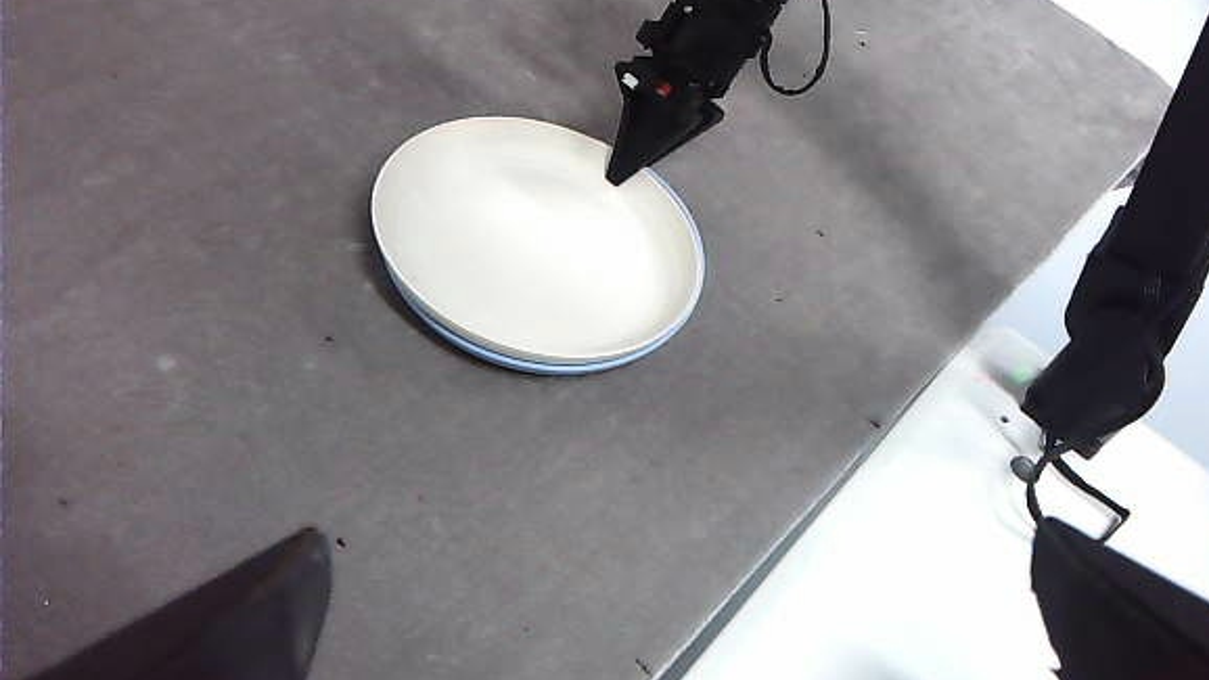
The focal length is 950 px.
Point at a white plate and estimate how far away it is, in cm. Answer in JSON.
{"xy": [534, 224], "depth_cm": 60.8}
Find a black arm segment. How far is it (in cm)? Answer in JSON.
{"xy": [1172, 195], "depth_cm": 51.9}
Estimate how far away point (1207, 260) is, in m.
0.53
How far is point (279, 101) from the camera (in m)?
0.63
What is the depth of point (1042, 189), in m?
0.80
